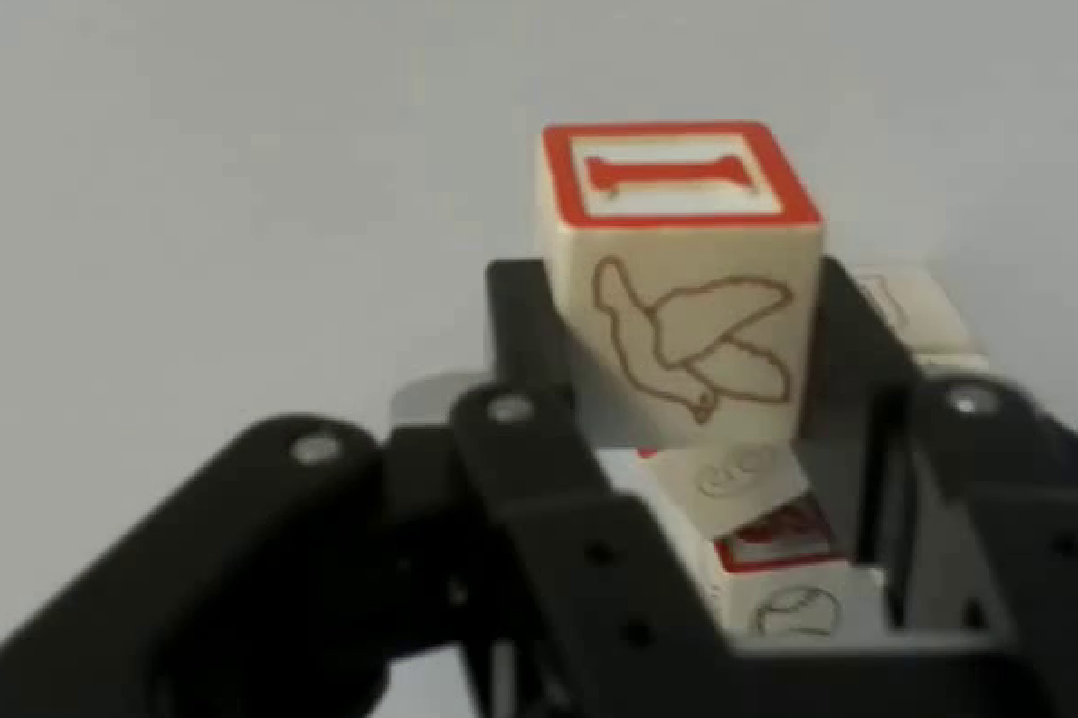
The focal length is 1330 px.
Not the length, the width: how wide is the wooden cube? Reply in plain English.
Somewhere near 1.1 inches.

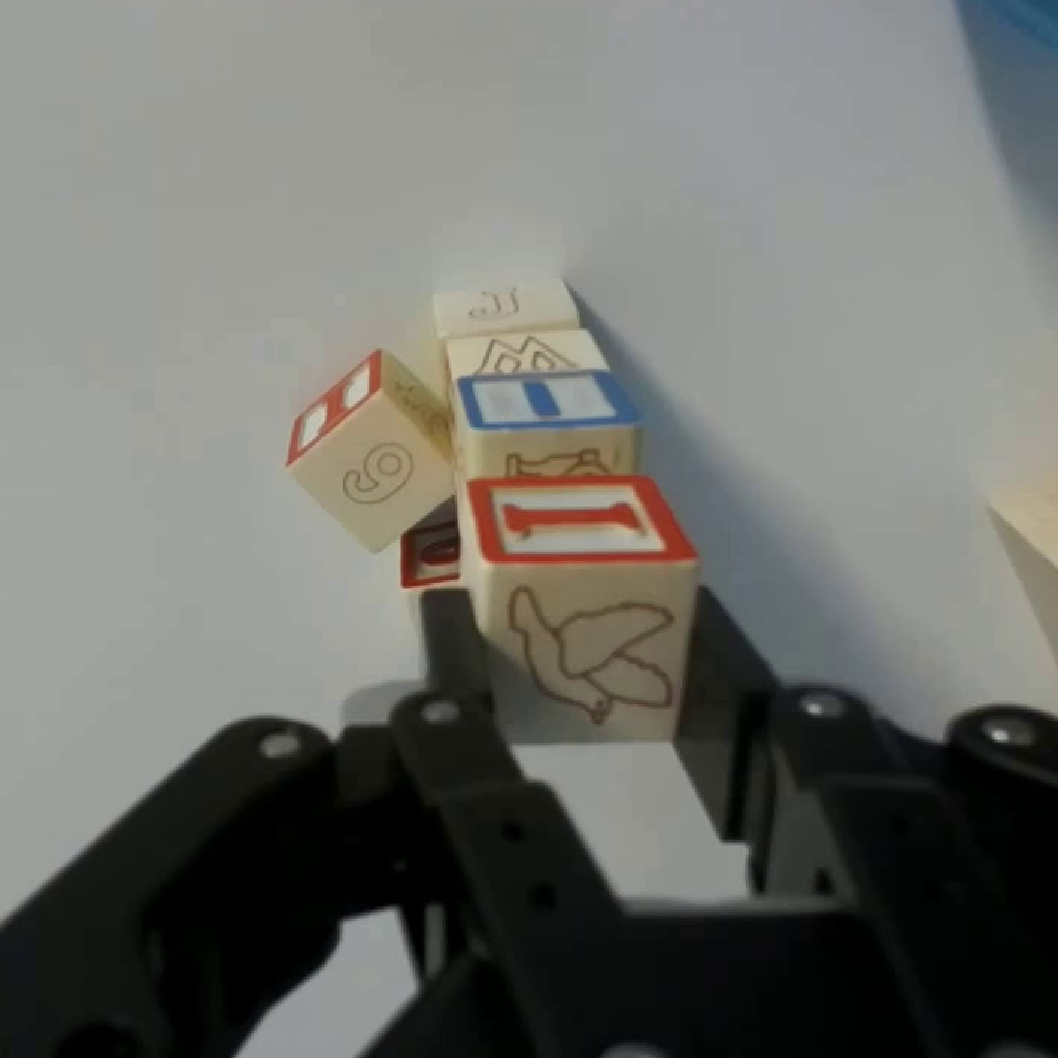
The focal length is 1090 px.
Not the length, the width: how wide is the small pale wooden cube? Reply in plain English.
Somewhere near 1.2 inches.

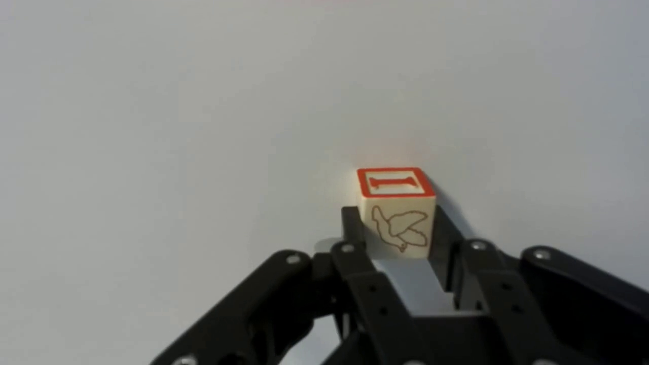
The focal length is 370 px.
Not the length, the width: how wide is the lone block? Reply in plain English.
Somewhere near 1.2 inches.

